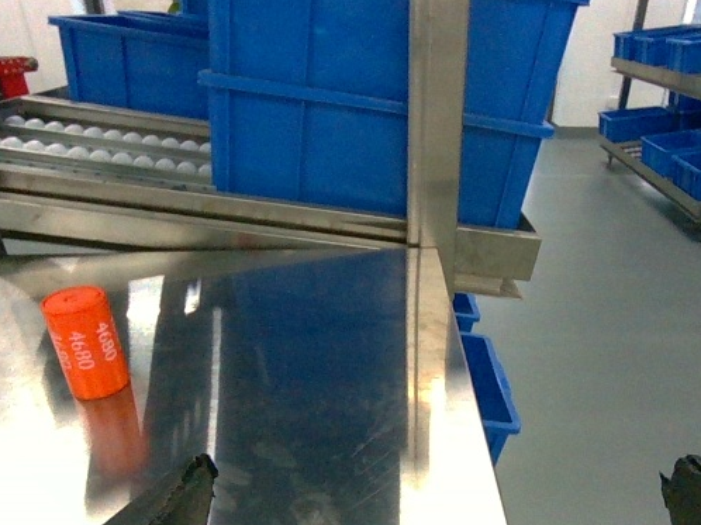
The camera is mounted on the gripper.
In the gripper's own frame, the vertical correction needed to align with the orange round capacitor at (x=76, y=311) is 12.0 centimetres down.
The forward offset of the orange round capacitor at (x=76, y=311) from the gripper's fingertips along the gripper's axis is 29.9 centimetres.
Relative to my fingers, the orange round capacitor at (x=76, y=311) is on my left.
